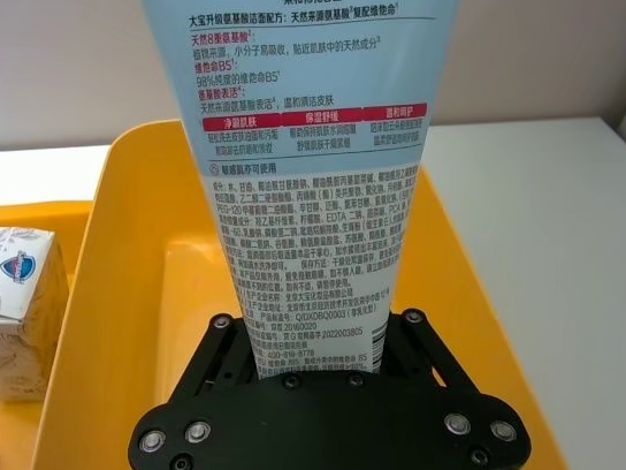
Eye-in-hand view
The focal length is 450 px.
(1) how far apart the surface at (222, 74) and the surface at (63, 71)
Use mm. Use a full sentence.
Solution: In the real scene, the surface at (222, 74) and the surface at (63, 71) are separated by 389 mm, point to point.
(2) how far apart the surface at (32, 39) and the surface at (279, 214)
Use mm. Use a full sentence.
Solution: In the real scene, the surface at (32, 39) and the surface at (279, 214) are separated by 382 mm, point to point.
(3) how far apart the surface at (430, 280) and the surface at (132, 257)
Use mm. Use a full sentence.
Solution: In the real scene, the surface at (430, 280) and the surface at (132, 257) are separated by 191 mm, point to point.
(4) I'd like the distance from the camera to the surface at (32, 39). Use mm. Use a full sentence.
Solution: From where the picture was taken, the surface at (32, 39) is about 362 mm away.
